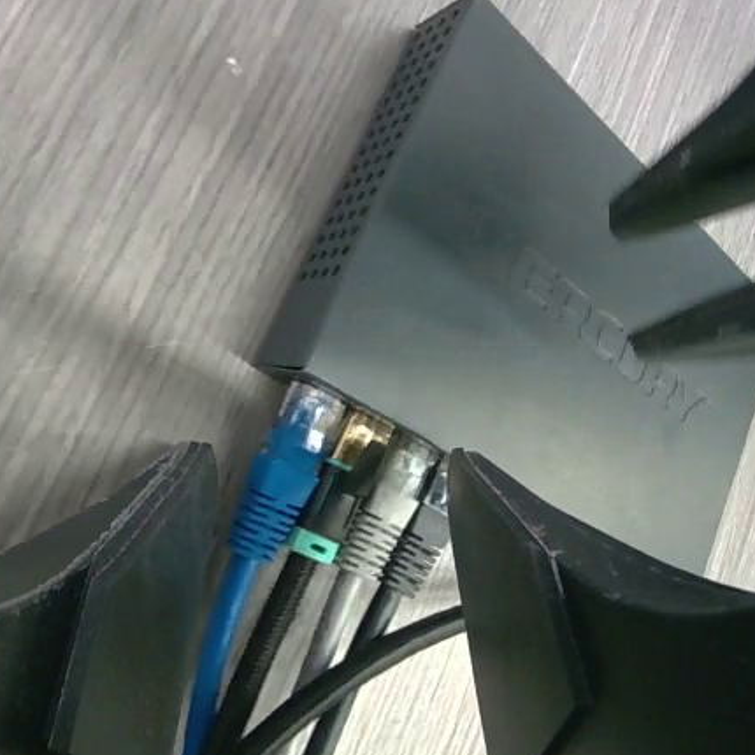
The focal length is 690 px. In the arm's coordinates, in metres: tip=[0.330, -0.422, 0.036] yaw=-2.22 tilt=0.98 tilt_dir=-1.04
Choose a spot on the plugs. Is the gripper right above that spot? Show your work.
Plugs: pixel (339, 481)
Spot straight below the gripper: (322, 460)
Gap right in the image ≈ 0.004 m
Gap up in the image ≈ -0.006 m
Image right, in the arm's axes = (cos(yaw), sin(yaw)) = (cos(-2.22), sin(-2.22)) = (-0.605, -0.797)
Image up, in the arm's axes = (-sin(yaw), cos(yaw)) = (0.797, -0.605)
Move = gap right × image right + gap up × image up = 0.004 × (-0.605, -0.797) + (-0.006) × (0.797, -0.605) = (-0.007, 0.000) m
Goal = tip + move = (0.330, -0.422) + (-0.007, 0.000) = (0.323, -0.422) m
Distance to move = √((-0.007)² + 0.000²) = 0.007 m
Lined up (within 0.02 m)? 0.007 < 0.02, so yes
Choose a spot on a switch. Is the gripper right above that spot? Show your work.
Switch: pixel (518, 304)
Spot straight below the gripper: (322, 460)
Gap right in the image ≈ 0.050 m
Gap up in the image ≈ 0.035 m
Image right, in the arm's axes = (cos(yaw), sin(yaw)) = (cos(-2.22), sin(-2.22)) = (-0.605, -0.797)
Image up, in the arm's axes = (-sin(yaw), cos(yaw)) = (0.797, -0.605)
Move = gap right × image right + gap up × image up = 0.050 × (-0.605, -0.797) + 0.035 × (0.797, -0.605) = (-0.002, -0.061) m
Goal = tip + move = (0.330, -0.422) + (-0.002, -0.061) = (0.328, -0.483) m
Distance to move = √((-0.002)² + (-0.061)²) = 0.061 m
Lined up (within 0.02 m)? 0.061 ≥ 0.02, so no
